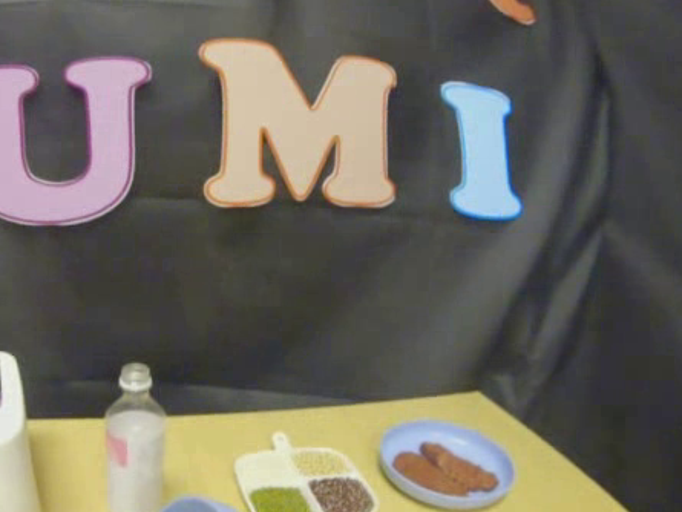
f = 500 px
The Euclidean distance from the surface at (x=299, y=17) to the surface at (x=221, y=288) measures fifty-nine centimetres.
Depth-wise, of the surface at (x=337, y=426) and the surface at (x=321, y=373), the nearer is the surface at (x=337, y=426).
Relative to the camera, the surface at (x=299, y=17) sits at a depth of eighty-two centimetres.
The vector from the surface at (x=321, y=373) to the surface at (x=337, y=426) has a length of twenty-one centimetres.
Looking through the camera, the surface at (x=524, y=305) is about one hundred seven centimetres away.
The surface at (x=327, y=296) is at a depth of ninety-two centimetres.
